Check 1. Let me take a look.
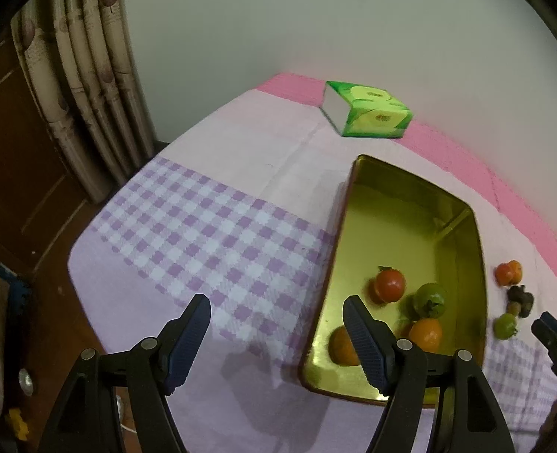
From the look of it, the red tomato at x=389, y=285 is one hundred seventy-eight millimetres from the camera.
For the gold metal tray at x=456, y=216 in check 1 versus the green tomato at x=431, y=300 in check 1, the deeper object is the gold metal tray.
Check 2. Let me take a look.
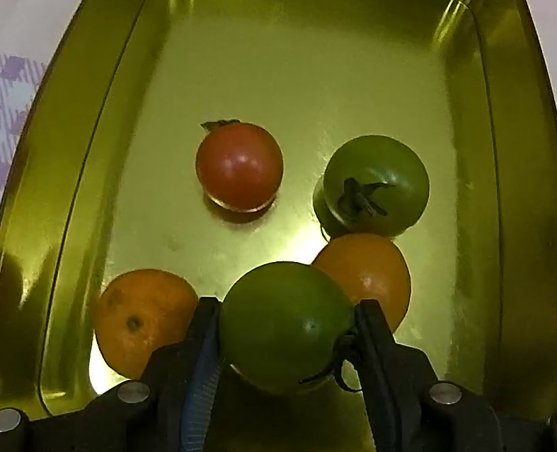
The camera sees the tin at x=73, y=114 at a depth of one hundred forty-four millimetres.
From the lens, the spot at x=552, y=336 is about one hundred seventeen millimetres away.
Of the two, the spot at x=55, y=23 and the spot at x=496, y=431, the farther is the spot at x=55, y=23.
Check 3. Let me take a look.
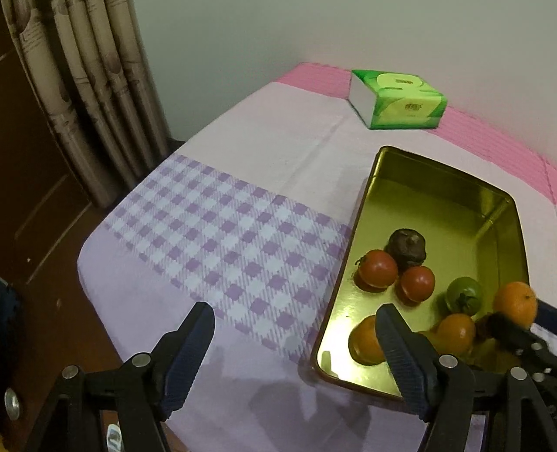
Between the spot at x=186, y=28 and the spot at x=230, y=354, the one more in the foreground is the spot at x=230, y=354.
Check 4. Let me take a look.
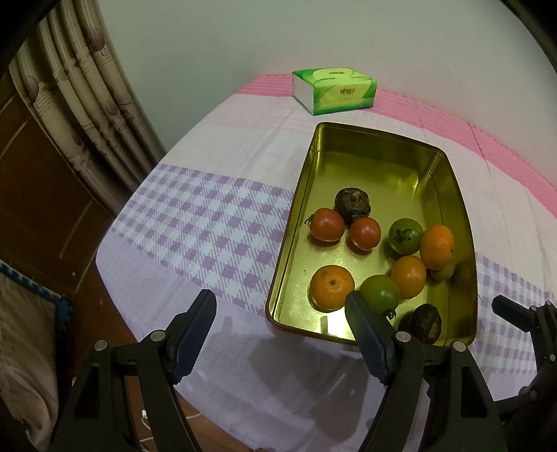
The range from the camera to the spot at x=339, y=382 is one hundred forty-two millimetres.
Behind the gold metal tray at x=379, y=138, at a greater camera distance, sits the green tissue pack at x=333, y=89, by sixty millimetres.
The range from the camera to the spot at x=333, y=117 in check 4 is three hundred twenty-three millimetres.
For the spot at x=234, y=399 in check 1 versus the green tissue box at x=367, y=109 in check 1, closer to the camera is the spot at x=234, y=399 in check 1.
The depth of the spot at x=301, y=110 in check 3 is three hundred ninety-one millimetres.
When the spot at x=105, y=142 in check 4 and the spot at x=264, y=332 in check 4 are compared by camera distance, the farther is the spot at x=105, y=142 in check 4.
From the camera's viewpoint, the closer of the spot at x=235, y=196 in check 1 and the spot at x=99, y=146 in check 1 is the spot at x=235, y=196 in check 1.
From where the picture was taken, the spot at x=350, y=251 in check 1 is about two hundred twenty millimetres away.
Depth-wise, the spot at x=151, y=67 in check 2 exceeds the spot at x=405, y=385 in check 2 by ninety-seven millimetres.
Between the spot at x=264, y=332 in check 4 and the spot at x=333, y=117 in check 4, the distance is three hundred forty-three millimetres.
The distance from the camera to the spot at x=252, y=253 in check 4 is two hundred ten millimetres.
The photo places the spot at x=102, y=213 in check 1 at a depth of two hundred twenty-three millimetres.
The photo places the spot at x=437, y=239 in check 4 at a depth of one hundred forty-four millimetres.
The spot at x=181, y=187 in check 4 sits two hundred seventy millimetres from the camera.
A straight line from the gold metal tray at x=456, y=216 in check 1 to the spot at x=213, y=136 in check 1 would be three hundred fifty-eight millimetres long.
